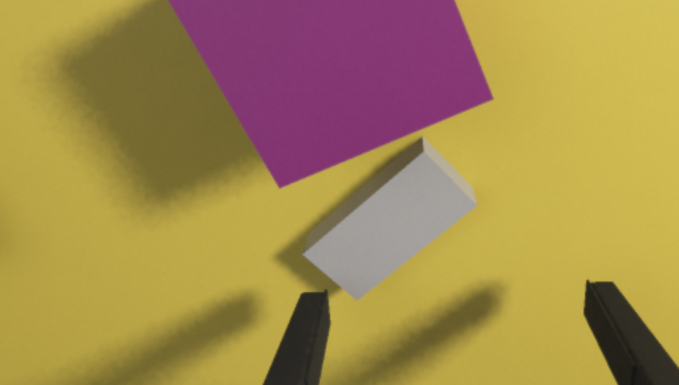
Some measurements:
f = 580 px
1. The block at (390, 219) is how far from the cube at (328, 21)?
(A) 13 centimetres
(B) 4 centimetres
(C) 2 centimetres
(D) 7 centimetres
D
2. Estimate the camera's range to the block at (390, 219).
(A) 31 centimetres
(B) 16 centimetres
B
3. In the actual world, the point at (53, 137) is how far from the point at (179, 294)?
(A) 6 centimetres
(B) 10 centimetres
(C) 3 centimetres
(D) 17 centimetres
A
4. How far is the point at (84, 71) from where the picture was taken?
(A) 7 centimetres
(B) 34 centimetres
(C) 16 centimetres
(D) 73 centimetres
C
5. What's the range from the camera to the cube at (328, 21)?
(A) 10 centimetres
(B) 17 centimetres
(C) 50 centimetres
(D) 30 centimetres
A
